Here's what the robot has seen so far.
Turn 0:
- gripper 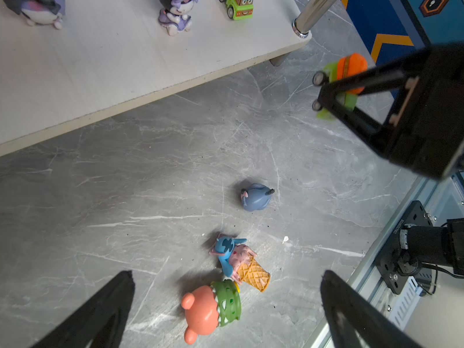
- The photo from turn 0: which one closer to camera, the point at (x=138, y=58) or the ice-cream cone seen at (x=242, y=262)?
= point at (x=138, y=58)
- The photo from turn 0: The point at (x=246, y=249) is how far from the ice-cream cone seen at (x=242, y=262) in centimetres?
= 1.7
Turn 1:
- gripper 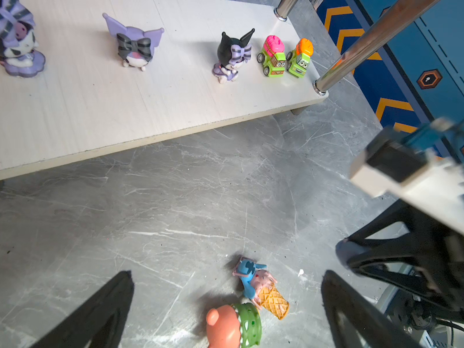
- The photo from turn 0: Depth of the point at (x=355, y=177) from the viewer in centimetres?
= 38.5
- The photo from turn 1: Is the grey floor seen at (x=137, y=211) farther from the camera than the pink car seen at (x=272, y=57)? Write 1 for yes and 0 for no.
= 0
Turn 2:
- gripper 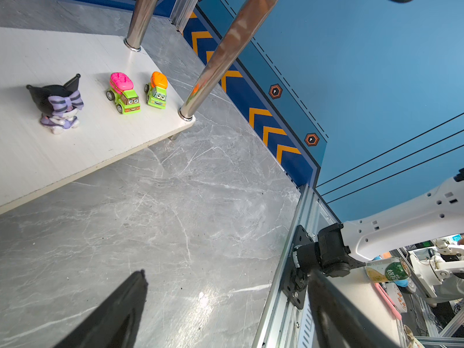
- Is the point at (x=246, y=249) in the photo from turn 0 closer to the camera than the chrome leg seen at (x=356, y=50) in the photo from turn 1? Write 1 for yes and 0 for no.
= 1
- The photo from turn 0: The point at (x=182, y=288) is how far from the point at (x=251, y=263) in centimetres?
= 8.5
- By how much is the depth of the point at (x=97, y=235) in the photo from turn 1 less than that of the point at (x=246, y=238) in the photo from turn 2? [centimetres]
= 21.8
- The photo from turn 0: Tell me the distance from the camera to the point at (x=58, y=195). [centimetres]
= 19.6
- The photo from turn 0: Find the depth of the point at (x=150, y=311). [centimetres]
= 21.2
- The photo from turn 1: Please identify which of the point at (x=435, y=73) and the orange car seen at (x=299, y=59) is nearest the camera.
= orange car seen at (x=299, y=59)
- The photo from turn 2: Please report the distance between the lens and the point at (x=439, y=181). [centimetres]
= 56.6
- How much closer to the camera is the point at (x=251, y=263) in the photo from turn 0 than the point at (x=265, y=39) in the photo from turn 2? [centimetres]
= 37.4
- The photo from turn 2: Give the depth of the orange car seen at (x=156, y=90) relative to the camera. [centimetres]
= 31.2
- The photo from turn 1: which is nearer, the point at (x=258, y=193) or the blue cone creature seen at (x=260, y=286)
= blue cone creature seen at (x=260, y=286)
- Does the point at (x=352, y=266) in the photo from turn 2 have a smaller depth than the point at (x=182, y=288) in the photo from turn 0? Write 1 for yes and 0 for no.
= 0
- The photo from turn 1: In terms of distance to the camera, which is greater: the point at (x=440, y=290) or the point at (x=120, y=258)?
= point at (x=120, y=258)
